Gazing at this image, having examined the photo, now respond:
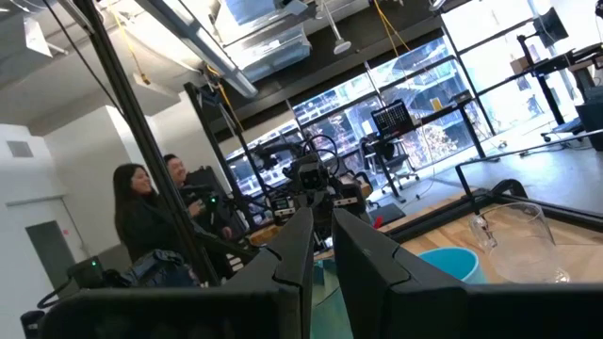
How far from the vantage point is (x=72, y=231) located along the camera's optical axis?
134.74 inches

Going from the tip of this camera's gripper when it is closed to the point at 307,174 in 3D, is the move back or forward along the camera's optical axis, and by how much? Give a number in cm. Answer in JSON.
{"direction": "forward", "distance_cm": 50.9}

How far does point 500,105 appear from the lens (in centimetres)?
397.4

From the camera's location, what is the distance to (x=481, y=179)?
11.738 feet

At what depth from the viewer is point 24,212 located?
3.027 meters

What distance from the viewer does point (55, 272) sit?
3073 millimetres

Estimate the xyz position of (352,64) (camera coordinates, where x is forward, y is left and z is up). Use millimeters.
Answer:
(4234, -740, 1459)

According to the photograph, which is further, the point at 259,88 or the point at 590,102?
the point at 259,88

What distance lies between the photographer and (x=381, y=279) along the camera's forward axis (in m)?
0.065

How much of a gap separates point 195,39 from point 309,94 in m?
1.952

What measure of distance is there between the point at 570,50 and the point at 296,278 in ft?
14.958

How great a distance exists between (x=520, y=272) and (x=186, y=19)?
2748 mm

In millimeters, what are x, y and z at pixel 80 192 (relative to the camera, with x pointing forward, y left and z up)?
(3494, 2516, -260)

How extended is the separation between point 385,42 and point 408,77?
56.8 cm

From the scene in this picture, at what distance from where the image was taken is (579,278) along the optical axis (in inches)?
12.90

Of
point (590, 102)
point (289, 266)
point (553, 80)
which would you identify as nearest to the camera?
point (289, 266)

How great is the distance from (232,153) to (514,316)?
162.63 inches

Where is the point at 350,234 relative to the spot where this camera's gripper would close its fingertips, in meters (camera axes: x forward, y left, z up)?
(-0.023, -0.004, 0.000)

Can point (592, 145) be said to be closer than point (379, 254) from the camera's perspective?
No

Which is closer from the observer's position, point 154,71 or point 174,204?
point 174,204

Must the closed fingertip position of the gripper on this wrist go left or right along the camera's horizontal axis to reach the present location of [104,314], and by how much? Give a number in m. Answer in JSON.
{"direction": "left", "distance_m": 0.033}

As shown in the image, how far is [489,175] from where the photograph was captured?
3.575 meters

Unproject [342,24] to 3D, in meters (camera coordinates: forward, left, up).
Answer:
(4.221, -0.597, 2.005)

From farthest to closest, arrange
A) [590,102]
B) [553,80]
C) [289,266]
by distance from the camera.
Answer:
[553,80], [590,102], [289,266]

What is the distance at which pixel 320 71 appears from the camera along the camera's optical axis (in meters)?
4.275

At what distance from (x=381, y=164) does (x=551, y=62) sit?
223.4 centimetres

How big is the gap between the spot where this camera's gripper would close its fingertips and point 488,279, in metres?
0.393
